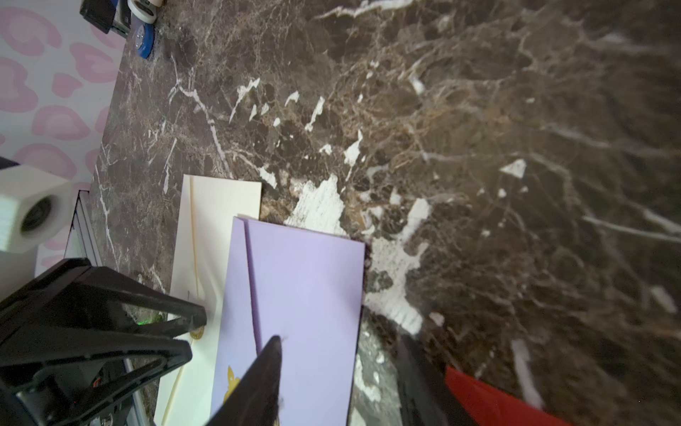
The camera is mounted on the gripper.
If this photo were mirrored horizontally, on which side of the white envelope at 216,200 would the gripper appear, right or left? left
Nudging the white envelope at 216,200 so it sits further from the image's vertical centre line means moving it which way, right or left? left
